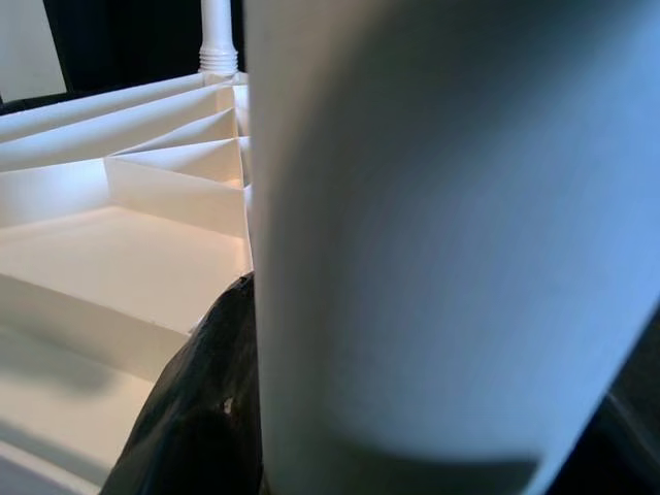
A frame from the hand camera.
- How far is point x=261, y=408 from me, looking through this camera?
- The depth is 6.1 cm.
- How far is point x=558, y=67 from me, looking through this camera?
- The depth is 4.1 cm.
- How far is point x=514, y=179 from me, looking through this camera?
- The depth is 4.5 cm.
- How far is point x=318, y=217 from me, looking through this camera?
- The depth is 5.0 cm.
